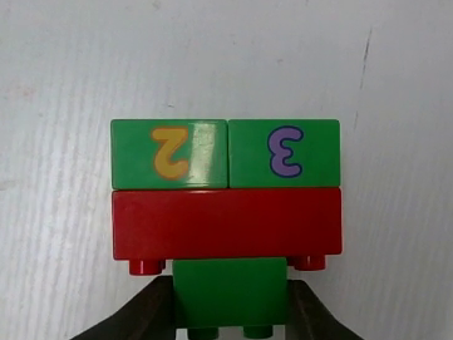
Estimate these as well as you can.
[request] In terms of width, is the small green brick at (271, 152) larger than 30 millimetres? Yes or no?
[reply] No.
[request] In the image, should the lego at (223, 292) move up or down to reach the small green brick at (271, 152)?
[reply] up
